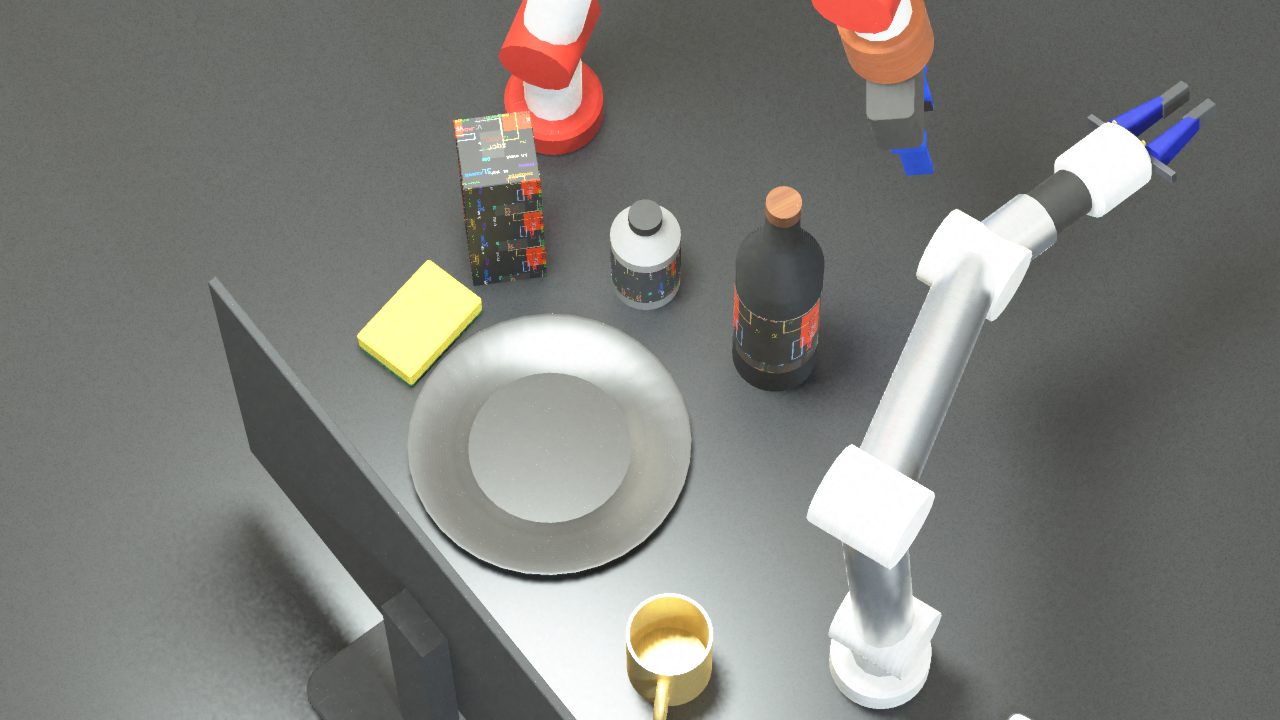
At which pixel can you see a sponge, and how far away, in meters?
[420,323], 3.409 meters

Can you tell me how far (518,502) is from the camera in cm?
336.2

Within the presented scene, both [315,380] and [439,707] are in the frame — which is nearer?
[439,707]

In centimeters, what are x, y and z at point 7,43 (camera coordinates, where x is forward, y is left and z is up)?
(356.0, 59.1, 29.6)

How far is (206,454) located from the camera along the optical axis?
3.387 m

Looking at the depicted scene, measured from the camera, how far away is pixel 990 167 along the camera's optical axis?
350.0cm

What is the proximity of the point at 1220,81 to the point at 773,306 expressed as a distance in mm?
556

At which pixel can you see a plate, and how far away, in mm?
(549,444), 3385 mm

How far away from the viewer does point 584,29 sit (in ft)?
11.063

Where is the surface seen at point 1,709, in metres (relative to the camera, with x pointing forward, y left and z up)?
(3.290, 0.551, -0.302)

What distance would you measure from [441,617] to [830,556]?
480 mm

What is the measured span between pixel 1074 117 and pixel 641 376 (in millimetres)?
481

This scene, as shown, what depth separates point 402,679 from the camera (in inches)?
124.16

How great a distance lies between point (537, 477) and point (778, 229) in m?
0.360

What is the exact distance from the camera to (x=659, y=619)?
10.802 feet

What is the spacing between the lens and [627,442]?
3385 millimetres

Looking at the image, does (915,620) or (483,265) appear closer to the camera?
(915,620)

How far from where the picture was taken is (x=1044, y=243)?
3.148 m

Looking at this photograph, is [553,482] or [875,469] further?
[553,482]
